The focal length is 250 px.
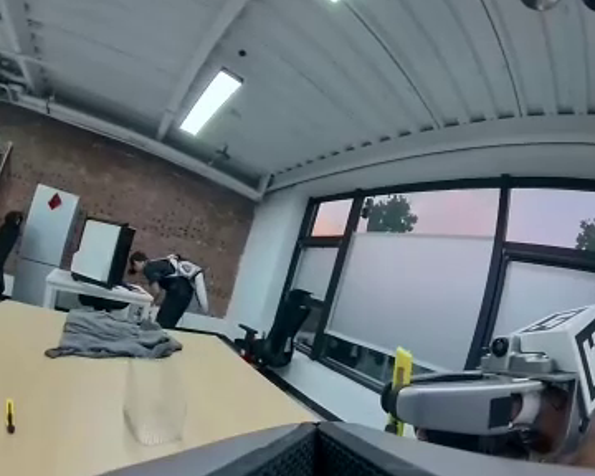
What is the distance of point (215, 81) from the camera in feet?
6.76

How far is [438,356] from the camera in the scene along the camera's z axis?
1.85 meters

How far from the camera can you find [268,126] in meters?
3.15

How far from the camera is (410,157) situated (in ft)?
8.20

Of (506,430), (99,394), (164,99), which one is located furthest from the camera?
(164,99)

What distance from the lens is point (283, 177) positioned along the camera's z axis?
13.829 ft

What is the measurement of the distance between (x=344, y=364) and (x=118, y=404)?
8.565ft

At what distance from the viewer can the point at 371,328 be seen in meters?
2.50

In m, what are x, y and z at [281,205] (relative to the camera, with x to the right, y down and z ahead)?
(-0.255, -0.528, 4.176)

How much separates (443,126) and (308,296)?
2.22 m

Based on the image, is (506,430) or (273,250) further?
(273,250)

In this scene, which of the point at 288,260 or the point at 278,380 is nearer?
the point at 278,380

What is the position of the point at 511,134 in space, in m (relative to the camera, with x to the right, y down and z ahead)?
(1.721, -0.976, 1.699)

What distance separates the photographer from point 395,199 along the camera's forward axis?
9.694 feet

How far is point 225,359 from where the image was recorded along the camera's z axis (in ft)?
3.04

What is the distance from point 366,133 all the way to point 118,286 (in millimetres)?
2869

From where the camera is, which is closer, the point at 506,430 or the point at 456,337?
the point at 506,430

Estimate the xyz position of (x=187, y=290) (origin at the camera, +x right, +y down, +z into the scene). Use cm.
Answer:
(-114.7, 49.9, 246.2)

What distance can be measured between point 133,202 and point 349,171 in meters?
3.15

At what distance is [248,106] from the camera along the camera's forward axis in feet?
9.38

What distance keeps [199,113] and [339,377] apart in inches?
122.74

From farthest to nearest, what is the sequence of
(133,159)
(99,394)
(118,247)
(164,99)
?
(133,159) > (164,99) > (118,247) > (99,394)

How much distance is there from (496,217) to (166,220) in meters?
4.32
